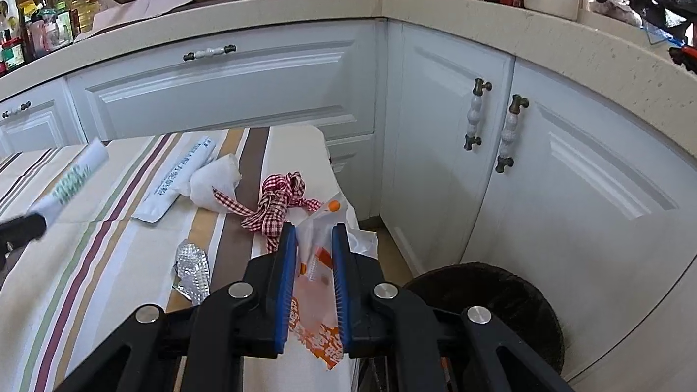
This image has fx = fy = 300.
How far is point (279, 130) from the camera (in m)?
0.429
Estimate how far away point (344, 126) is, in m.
0.806
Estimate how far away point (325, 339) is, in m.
0.118
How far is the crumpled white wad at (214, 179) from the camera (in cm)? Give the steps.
True span: about 5.2 cm
Opposite edges: (208, 210), (220, 157)
Apparent span = sqrt((220 - 208)^2 + (210 - 157)^2) = 54 px
Distance from the camera = focal length * true span / apparent span = 300 * 5.2 / 54 = 28.9 cm
